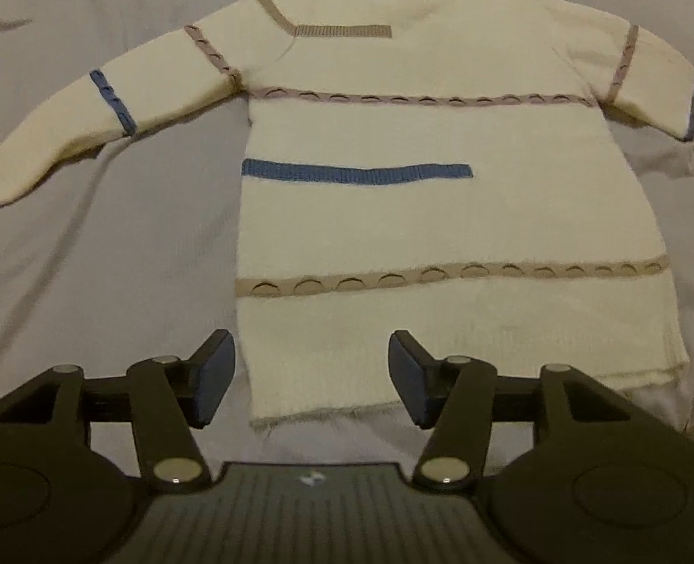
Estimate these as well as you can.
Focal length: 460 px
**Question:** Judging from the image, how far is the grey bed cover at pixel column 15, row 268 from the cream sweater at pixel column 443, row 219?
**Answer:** Looks like 41.5 cm.

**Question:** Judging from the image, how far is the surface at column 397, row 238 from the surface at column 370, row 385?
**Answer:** Looks like 13.0 cm.

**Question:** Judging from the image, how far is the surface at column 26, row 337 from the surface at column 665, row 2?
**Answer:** Looks like 96.3 cm.

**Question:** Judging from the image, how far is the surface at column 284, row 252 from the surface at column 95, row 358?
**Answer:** Looks like 18.5 cm.

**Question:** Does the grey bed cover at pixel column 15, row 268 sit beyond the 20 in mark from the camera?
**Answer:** Nope.

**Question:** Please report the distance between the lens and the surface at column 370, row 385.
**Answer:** Maybe 35.0 cm.

